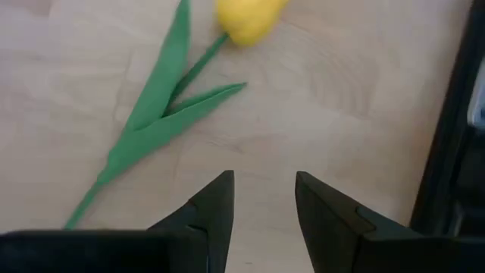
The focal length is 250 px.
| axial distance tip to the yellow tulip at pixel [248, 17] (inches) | 2.1 |
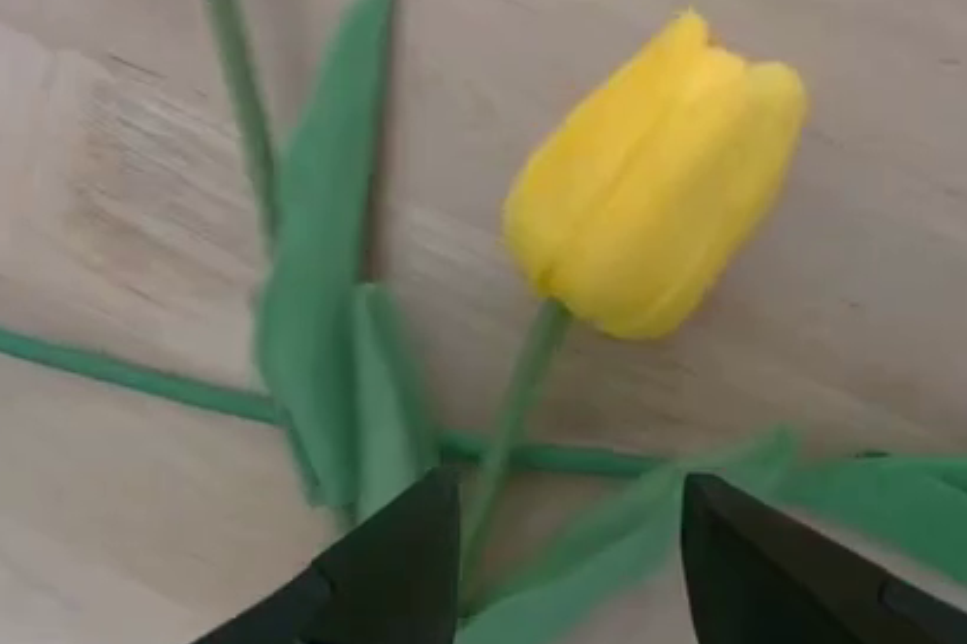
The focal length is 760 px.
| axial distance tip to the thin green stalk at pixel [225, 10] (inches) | 2.1 |
